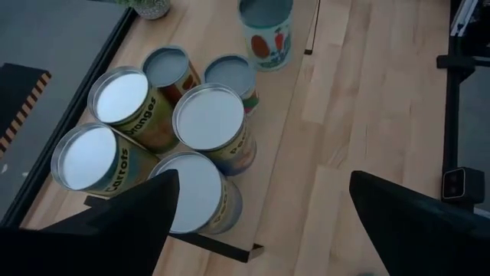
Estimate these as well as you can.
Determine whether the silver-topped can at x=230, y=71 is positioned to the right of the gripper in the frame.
No.
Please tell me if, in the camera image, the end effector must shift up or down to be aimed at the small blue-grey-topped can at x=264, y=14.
Up.
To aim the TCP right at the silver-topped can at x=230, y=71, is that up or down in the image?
Up.
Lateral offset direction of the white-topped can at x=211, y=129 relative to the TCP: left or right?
Left.
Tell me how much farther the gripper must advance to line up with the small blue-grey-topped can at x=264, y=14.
Around 22.4cm.
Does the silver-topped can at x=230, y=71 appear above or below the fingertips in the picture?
Above.
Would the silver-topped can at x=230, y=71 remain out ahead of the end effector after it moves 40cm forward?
No.
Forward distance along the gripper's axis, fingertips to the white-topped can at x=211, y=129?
Around 11.9cm.
